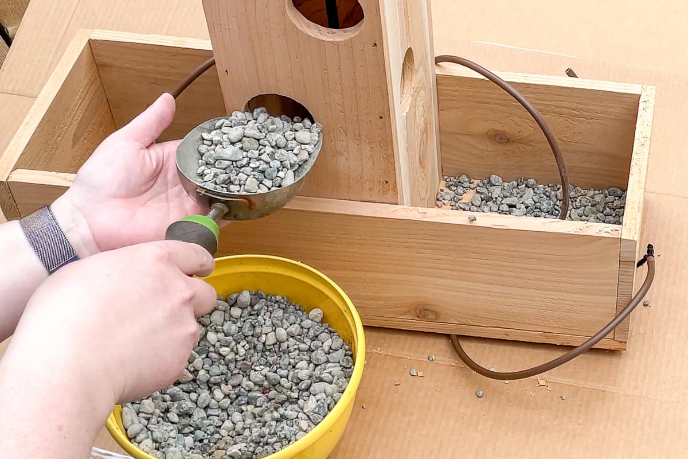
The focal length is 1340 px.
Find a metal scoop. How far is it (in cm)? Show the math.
Pixel: (224, 199)
Opposite edges: (168, 228), (312, 166)
Span in pixels = √((312 - 168)² + (228 - 166)²) = 157 px
Real span ≈ 10.0 cm
Distance from the camera = focal length × real span / span in pixels = 1340 × 10.0 / 157 = 85.4 cm
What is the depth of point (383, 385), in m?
0.937
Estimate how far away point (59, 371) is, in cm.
70.3
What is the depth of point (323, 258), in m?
0.936
